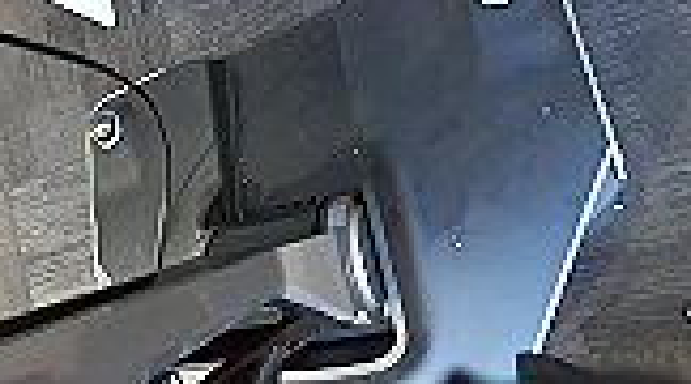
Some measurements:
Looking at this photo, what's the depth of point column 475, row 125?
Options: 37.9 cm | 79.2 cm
37.9 cm
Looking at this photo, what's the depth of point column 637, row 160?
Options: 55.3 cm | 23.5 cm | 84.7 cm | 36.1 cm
55.3 cm
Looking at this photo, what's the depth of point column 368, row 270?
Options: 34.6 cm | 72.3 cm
34.6 cm
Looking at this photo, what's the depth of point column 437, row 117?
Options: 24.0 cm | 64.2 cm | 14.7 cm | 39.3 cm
39.3 cm
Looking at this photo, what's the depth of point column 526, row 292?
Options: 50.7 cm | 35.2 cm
35.2 cm
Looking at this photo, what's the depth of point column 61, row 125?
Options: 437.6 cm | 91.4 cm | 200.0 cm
91.4 cm
